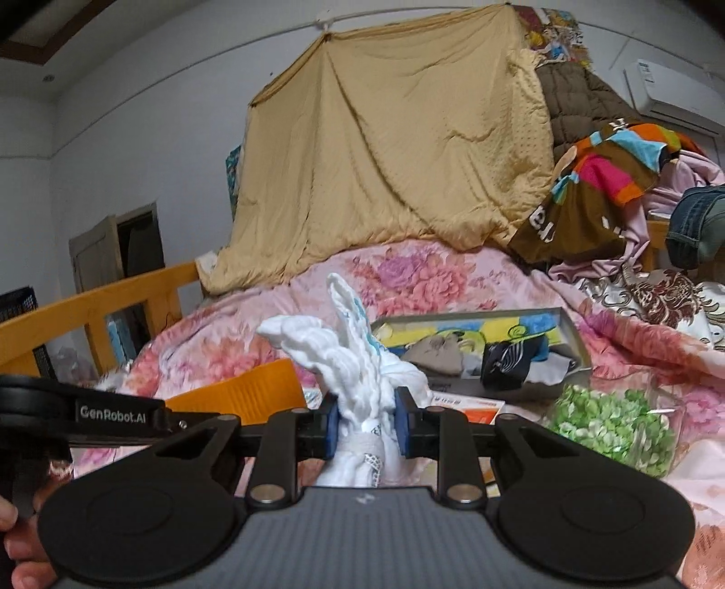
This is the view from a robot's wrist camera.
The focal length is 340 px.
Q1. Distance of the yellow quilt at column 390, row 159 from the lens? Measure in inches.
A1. 42.7 in

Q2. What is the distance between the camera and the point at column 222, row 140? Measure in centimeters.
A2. 135.4 cm

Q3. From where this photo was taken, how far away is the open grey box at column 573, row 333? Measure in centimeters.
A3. 43.9 cm

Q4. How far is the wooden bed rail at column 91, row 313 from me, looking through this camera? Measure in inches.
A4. 18.8 in

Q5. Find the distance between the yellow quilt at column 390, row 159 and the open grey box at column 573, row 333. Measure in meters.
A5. 0.892 m

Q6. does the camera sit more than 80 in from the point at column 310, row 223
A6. No

